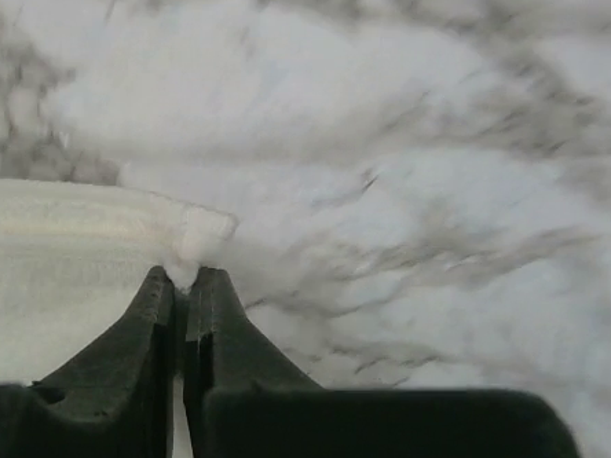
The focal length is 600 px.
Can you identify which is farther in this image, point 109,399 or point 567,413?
point 567,413

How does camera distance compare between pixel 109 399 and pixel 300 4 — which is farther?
pixel 300 4

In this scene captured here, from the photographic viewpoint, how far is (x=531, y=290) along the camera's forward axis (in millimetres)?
275

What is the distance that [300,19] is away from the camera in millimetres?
261

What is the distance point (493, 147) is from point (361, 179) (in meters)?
0.060

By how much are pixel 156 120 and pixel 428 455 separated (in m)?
0.238

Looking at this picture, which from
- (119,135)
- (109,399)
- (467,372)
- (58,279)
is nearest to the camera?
(109,399)

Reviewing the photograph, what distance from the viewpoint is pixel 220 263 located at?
0.839 feet

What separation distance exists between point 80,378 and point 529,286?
0.768ft

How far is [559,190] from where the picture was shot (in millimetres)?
277

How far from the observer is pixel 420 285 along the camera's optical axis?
26.8cm

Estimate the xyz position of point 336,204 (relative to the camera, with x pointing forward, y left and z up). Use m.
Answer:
(0.263, -0.012, 0.011)

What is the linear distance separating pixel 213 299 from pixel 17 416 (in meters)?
0.085

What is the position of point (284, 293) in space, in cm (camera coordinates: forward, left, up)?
(26.0, 1.0, -2.8)

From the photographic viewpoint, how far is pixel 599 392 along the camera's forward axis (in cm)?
27.9

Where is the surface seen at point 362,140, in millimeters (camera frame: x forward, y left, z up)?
(265, -24, 38)

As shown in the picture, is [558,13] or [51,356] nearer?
[51,356]

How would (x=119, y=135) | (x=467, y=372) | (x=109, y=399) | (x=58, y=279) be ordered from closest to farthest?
1. (x=109, y=399)
2. (x=58, y=279)
3. (x=119, y=135)
4. (x=467, y=372)

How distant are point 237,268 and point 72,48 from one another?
4.75 inches

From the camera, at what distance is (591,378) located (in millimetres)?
278

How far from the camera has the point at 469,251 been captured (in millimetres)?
271

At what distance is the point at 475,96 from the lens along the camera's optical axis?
27.2 cm

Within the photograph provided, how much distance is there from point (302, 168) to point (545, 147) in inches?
4.21
